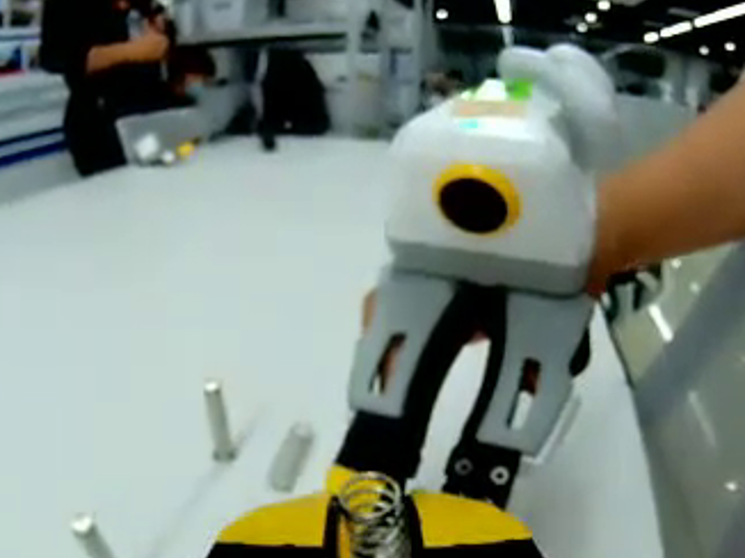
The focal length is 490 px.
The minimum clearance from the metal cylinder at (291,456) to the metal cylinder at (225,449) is 2.6 centimeters.
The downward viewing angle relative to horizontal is 24 degrees.
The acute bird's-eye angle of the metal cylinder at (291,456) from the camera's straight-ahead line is 13 degrees.
